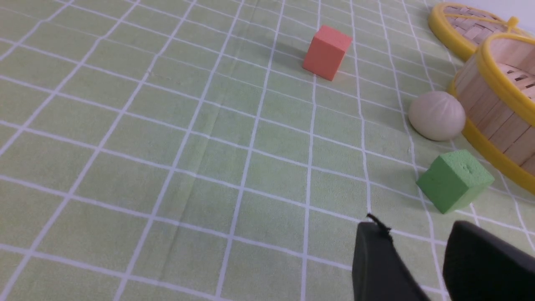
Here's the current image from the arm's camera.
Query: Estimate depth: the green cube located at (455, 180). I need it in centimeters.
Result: That's 29.8 centimeters.
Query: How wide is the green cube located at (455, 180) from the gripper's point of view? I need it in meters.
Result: The green cube located at (455, 180): about 0.050 meters.
